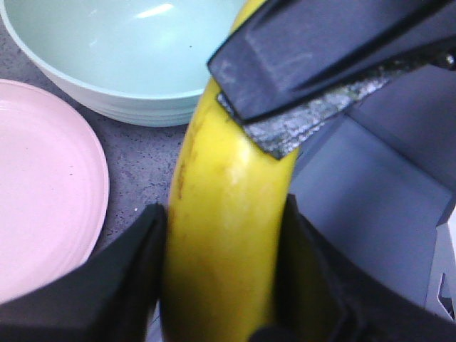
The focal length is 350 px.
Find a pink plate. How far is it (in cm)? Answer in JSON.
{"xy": [54, 183], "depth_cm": 26.6}
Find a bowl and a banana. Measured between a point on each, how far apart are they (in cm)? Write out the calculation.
Bowl: pixel (129, 58), depth: about 31.9 cm
Banana: pixel (230, 187), depth: about 10.1 cm
Offset in the image plane: about 13.3 cm
Depth offset = 31.9 - 10.1 = 21.8 cm
Distance = sqrt(offset in the image plane^2 + depth offset^2) = sqrt(13.3^2 + 21.8^2) = 25.5 cm
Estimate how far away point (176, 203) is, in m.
0.110
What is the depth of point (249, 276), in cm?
10.6
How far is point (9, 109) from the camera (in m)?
0.282
